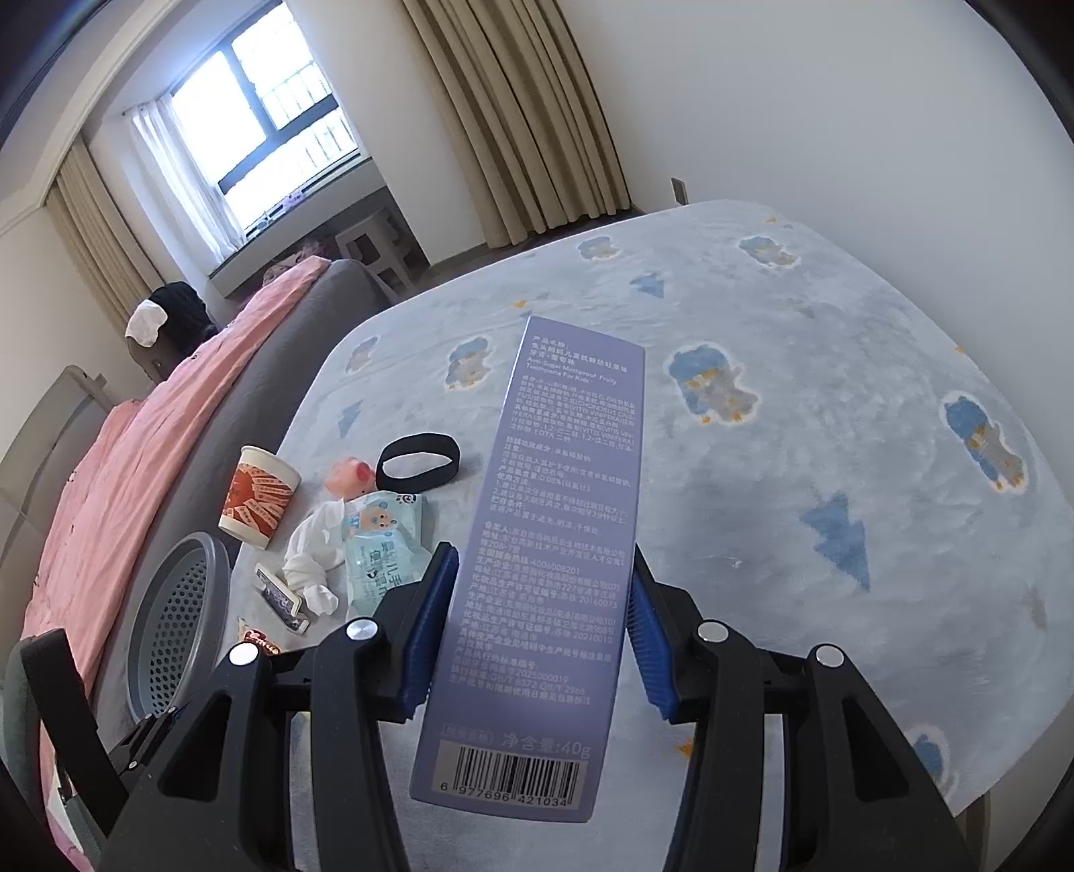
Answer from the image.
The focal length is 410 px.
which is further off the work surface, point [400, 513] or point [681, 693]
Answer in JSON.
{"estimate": "point [681, 693]"}
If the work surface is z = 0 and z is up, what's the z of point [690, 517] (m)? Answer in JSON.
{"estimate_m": 0.000}
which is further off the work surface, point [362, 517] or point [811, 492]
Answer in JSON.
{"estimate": "point [362, 517]"}
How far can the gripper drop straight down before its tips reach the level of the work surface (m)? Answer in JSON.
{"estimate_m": 0.086}
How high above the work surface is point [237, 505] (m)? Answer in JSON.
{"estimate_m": 0.053}
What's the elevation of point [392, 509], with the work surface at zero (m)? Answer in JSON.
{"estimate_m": 0.020}
